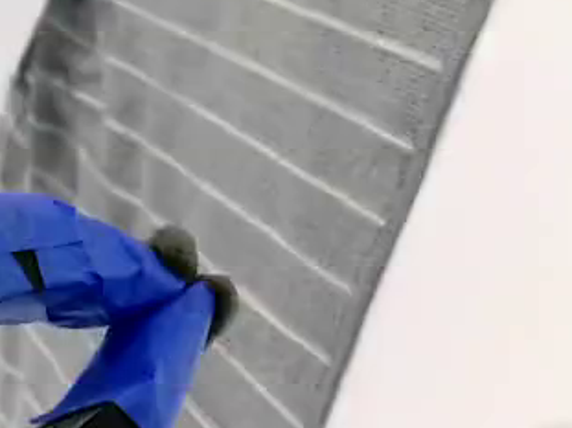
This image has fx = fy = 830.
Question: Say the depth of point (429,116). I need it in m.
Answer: Looks like 0.254 meters.

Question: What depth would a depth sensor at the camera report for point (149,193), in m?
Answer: Its depth is about 0.367 meters.

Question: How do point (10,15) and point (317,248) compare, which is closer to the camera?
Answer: Point (317,248) is nearer.

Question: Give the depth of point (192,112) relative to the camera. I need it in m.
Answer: I'd say 0.349 meters.

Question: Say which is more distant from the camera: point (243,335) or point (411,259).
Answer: Point (243,335) is further.

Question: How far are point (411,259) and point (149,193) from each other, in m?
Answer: 0.151 meters

